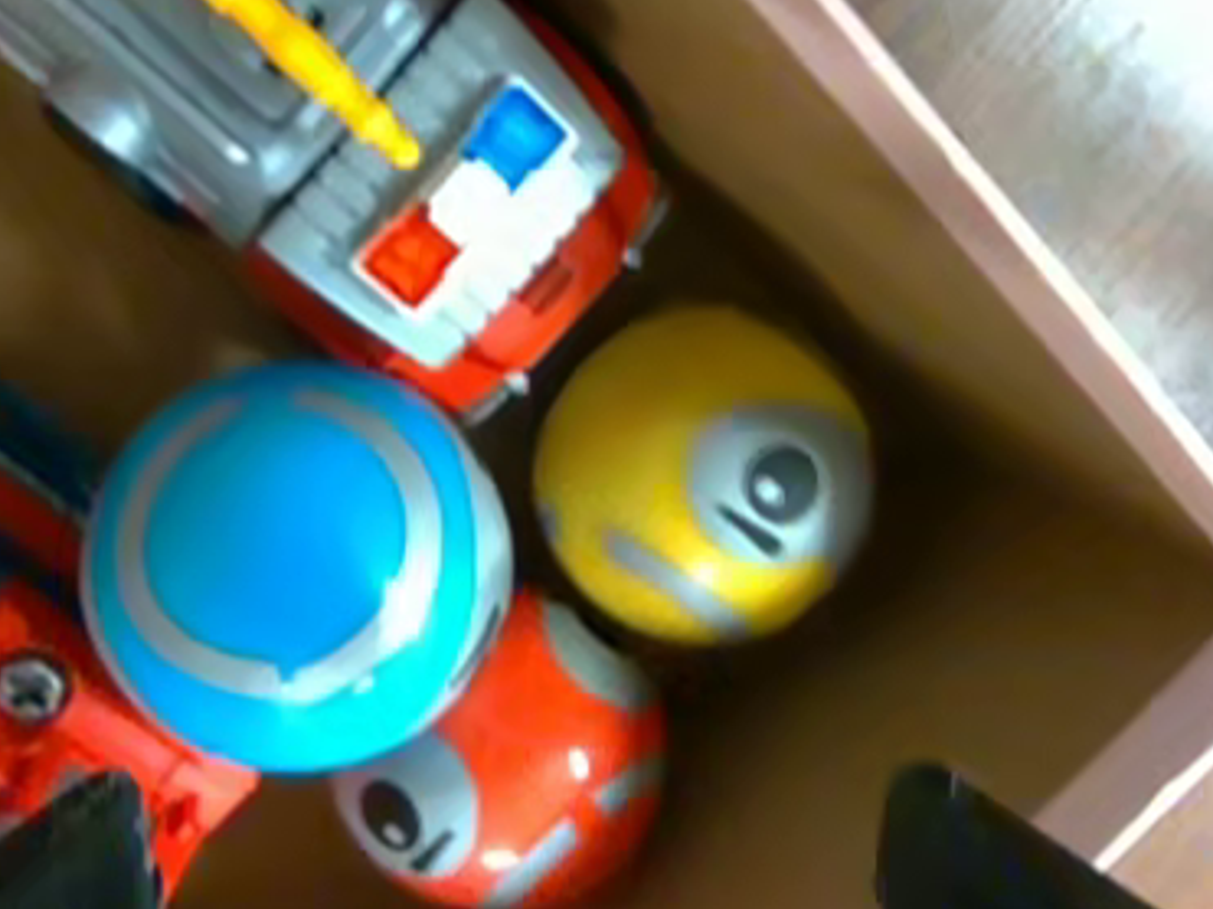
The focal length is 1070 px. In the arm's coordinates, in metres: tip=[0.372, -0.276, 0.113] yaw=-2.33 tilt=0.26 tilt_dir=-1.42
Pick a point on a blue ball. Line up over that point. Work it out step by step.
Blue ball: at (295, 586)
Going straight down, the gripper lands at: (463, 620)
Error right in the picture ≈ -0.021 m
Error up in the picture ≈ 0.006 m
Picture right, in the arm's axes = (cos(yaw), sin(yaw)) = (cos(-2.33), sin(-2.33)) = (-0.688, -0.725)
Picture up, in the arm's axes = (-sin(yaw), cos(yaw)) = (0.725, -0.688)
Move = error right × picture right + error up × picture up = -0.021 × (-0.688, -0.725) + 0.006 × (0.725, -0.688) = (0.019, 0.011) m
New position = tip + move = (0.372, -0.276) + (0.019, 0.011) = (0.391, -0.265) m
Distance to move = √(0.019² + 0.011²) = 0.022 m
Lined up before moving (within 0.02 m)? 0.022 ≥ 0.02, so no
